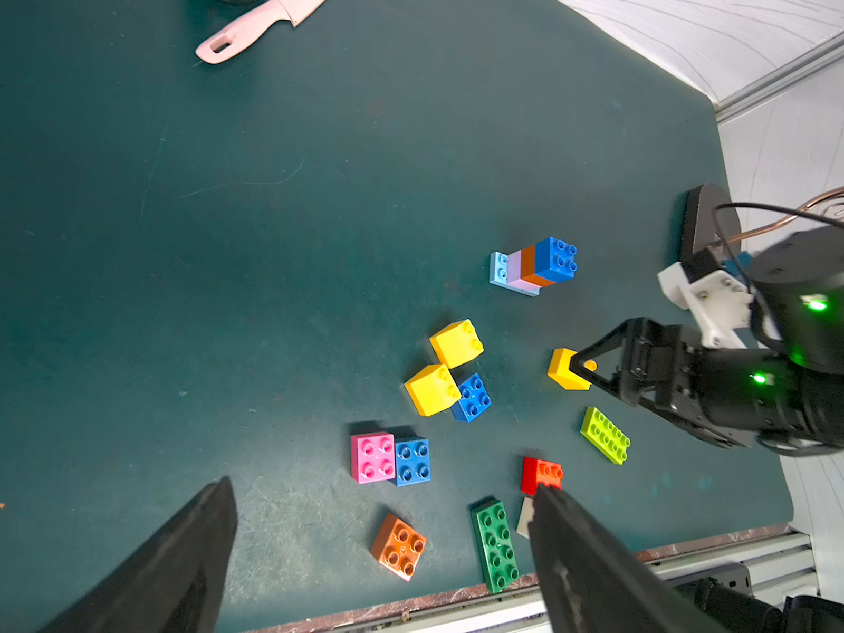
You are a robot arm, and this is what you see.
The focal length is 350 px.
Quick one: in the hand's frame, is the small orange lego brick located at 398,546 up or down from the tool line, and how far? The up/down offset of the small orange lego brick located at 398,546 from the tool axis, in the end effector's frame, is 19.1 cm down.
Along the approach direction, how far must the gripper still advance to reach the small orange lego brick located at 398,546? The approach depth from the fingertips to the small orange lego brick located at 398,546 is about 10.6 cm.
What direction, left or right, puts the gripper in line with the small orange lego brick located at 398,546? With respect to the fingers, the small orange lego brick located at 398,546 is located on the right.
